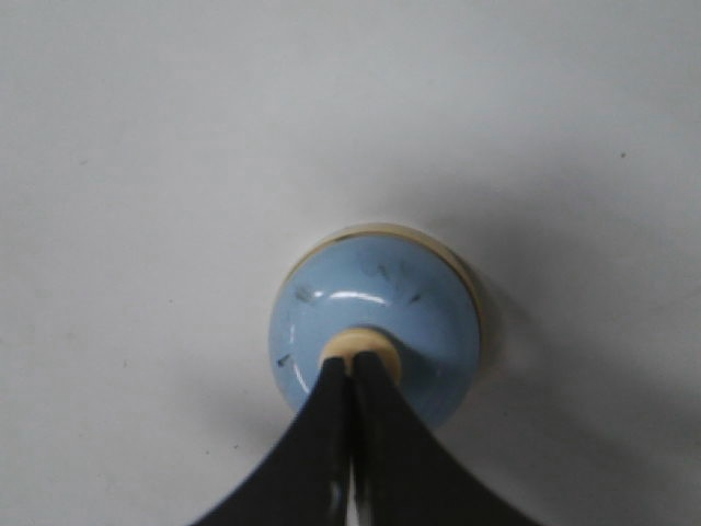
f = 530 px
Length of the straight line joining the spot at pixel (49, 181) and the spot at pixel (232, 475) in cm? Leave out the unit. Answer: 10.6
What depth would a depth sensor at the camera report for the spot at pixel (126, 25) in cm? Leave out the unit. Answer: 15.7
Okay, the spot at pixel (43, 330) versus the spot at pixel (451, 107): which one's closer to the camera? Answer: spot at pixel (451, 107)
distance from camera to the spot at pixel (648, 238) in cm? Leave out the unit. Answer: 14.4
Does the gap between the lens and the spot at pixel (228, 106) exceed 10 cm? Reply YES or NO. Answer: YES
